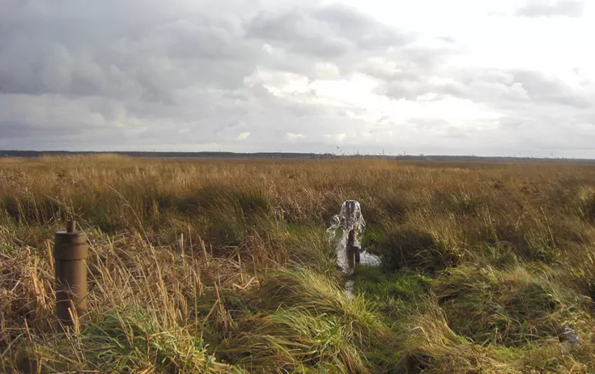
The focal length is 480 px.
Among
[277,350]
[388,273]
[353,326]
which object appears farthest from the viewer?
[388,273]

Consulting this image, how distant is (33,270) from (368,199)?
687 cm

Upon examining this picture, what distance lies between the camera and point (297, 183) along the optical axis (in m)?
11.8

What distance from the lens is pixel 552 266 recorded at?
228 inches

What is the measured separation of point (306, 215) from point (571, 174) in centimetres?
1348

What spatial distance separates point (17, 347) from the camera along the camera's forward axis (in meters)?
3.65

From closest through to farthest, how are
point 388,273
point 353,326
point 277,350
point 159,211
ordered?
point 277,350, point 353,326, point 388,273, point 159,211

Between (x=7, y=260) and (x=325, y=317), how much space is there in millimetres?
3334

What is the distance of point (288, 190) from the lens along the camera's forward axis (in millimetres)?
10336

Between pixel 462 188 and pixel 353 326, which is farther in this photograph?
pixel 462 188

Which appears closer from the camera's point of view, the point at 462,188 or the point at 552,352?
the point at 552,352

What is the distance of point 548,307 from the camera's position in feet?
14.1

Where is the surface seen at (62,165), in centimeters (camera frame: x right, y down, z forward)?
(-1079, -101, 2211)

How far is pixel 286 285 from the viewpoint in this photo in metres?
4.38

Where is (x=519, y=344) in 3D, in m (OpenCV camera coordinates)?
(1.77, 1.26, 3.85)

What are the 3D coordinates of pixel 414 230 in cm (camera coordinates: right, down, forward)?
(163, 61, 673)

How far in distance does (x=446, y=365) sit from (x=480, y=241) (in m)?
4.05

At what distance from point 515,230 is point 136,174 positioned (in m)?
10.5

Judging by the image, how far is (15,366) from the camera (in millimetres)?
3262

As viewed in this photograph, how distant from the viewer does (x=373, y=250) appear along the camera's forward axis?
7.41 meters

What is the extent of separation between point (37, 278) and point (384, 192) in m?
7.44

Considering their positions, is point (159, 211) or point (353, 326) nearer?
point (353, 326)

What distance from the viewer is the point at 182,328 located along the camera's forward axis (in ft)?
10.7
